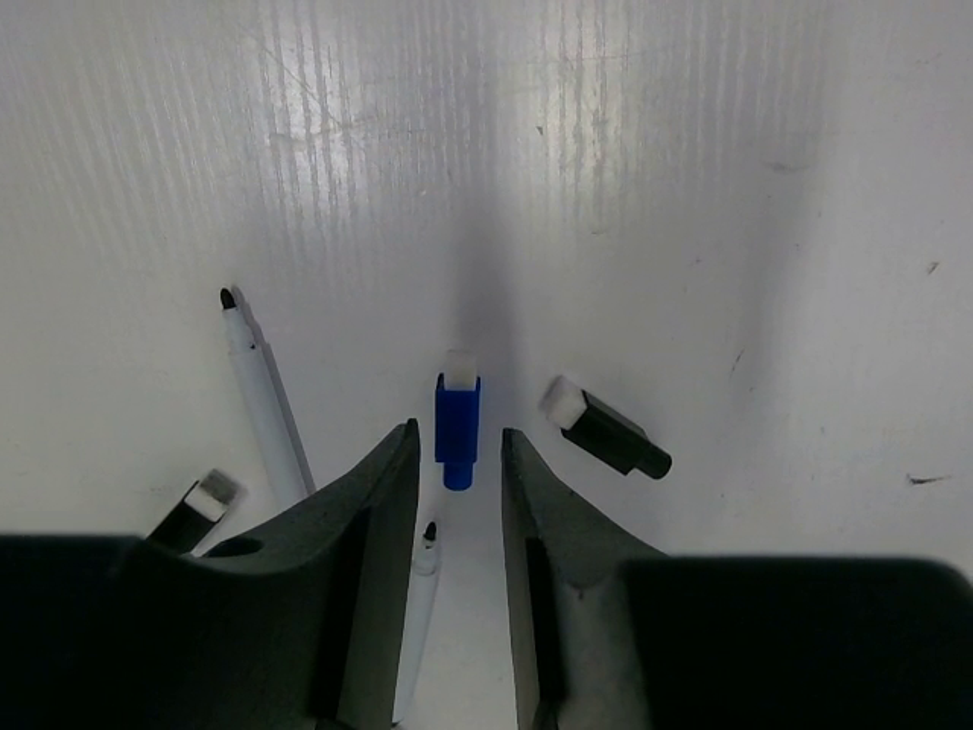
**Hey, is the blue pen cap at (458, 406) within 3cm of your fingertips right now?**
Yes

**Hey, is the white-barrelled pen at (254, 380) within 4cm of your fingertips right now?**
No

